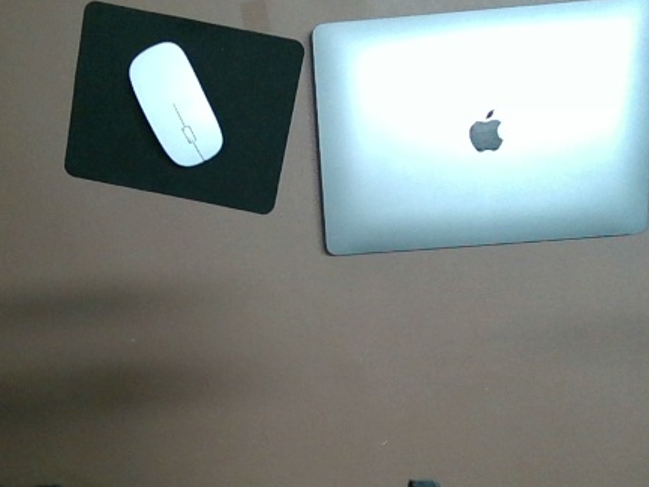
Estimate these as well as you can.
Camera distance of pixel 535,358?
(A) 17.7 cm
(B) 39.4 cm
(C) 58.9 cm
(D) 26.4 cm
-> C
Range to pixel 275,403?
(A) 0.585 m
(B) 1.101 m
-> A
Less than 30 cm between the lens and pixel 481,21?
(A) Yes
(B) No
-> B
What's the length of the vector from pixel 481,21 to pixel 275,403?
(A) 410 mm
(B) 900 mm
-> A
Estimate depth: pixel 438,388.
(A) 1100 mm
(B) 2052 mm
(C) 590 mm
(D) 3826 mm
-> C
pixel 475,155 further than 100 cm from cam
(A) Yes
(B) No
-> B
